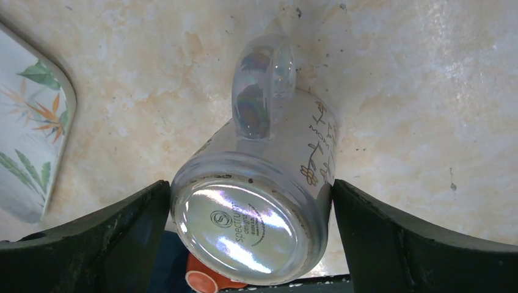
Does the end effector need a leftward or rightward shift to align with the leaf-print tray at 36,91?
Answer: To reach the leaf-print tray at 36,91, the hand has to go left.
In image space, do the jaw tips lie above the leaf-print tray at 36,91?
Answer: No.
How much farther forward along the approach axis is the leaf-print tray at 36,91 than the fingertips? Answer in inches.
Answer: Measured along the approach axis, the fingertips are short of the leaf-print tray at 36,91 by 6.1 in.
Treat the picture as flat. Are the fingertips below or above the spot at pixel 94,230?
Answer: In the picture, the fingertips are above the spot at pixel 94,230.
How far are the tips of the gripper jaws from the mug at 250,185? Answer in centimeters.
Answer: The mug at 250,185 is located 3.9 cm from the end effector's fingertips.
